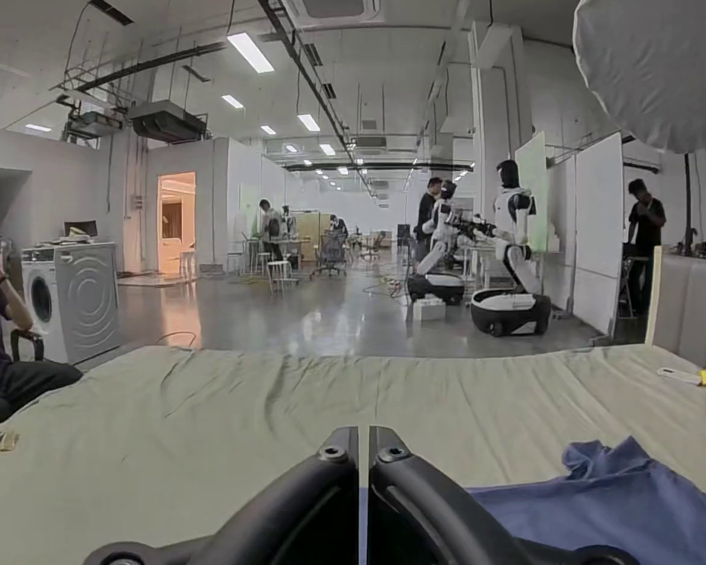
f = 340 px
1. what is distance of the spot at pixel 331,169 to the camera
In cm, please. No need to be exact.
The range from the camera to the spot at pixel 331,169 is 729 centimetres.
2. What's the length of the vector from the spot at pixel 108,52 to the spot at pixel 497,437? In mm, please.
From the spot at pixel 108,52 to the spot at pixel 497,437 it is 8297 millimetres.
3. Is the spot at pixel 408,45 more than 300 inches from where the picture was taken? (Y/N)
N
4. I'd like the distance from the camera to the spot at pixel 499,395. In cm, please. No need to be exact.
Measured from the camera, the spot at pixel 499,395 is 78 centimetres away.
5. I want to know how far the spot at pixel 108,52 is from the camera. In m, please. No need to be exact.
The spot at pixel 108,52 is at a depth of 4.71 metres.
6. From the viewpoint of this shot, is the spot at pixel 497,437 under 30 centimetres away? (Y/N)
N
